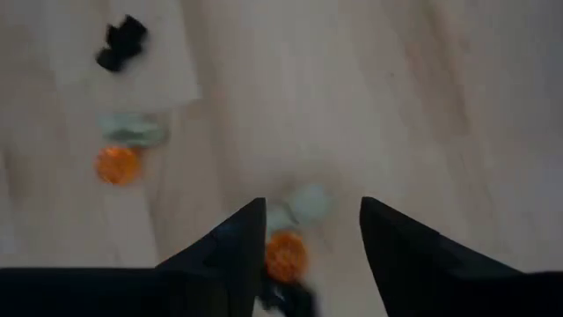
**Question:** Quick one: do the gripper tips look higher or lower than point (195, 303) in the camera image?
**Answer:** Higher

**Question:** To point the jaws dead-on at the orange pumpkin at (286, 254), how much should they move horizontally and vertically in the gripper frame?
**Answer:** Left 10 millimetres; down 43 millimetres

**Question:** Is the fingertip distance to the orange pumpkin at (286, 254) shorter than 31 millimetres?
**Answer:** No

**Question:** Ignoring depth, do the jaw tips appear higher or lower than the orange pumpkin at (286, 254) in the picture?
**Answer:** Higher

